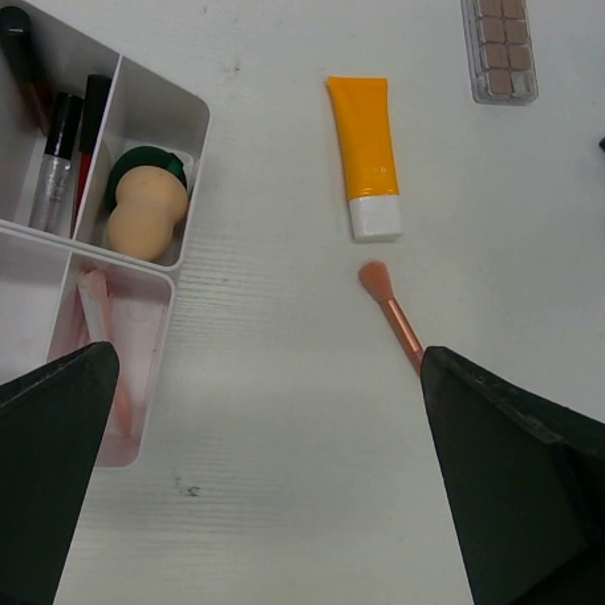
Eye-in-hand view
how much do we shift the wrist sideways to center the fingers on the pink brush at x=90, y=283 Measured sideways from the fingers, the position of the pink brush at x=90, y=283 is 9.0 cm left.
What distance is the pink brush at x=90, y=283 from the camera at? The range from the camera to the pink brush at x=90, y=283 is 24.9 cm.
